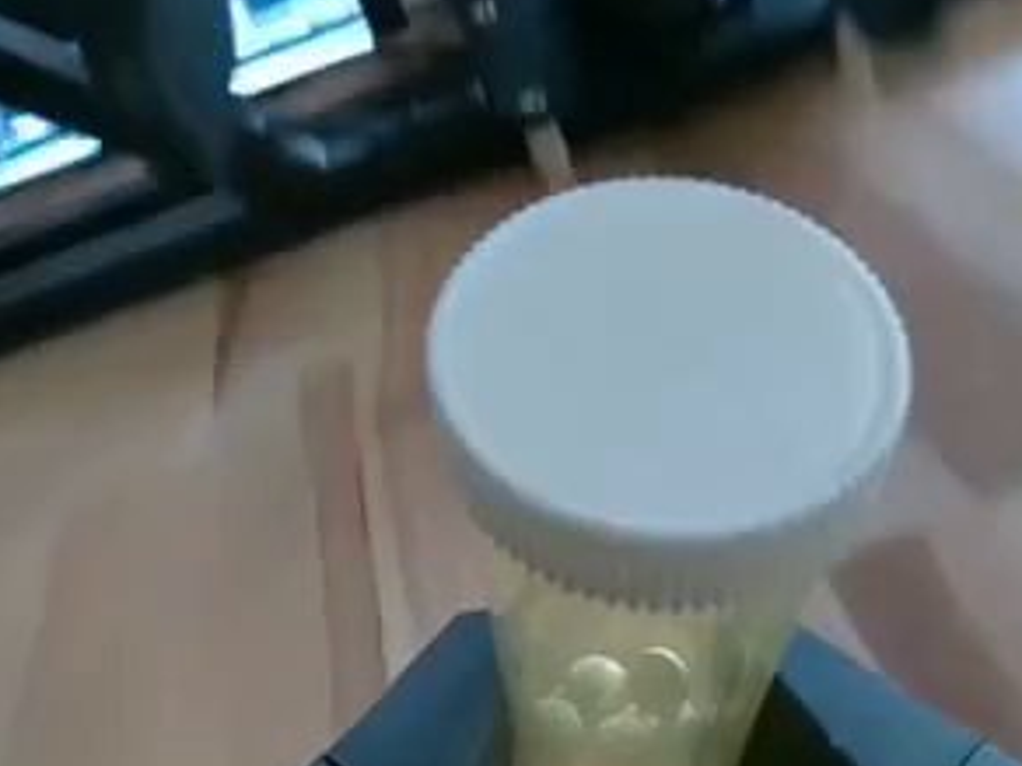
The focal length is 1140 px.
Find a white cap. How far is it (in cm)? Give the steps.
Position in the image: (670, 383)
Edge pixels: (432, 393), (908, 393)
Apparent span = 908 - 432 = 476 px
Actual span ≈ 2.5 cm
Distance from the camera = focal length · actual span / apparent span = 1140 · 2.5 / 476 = 6.0 cm
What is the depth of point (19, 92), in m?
0.346
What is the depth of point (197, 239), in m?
0.390
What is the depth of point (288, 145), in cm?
37.7
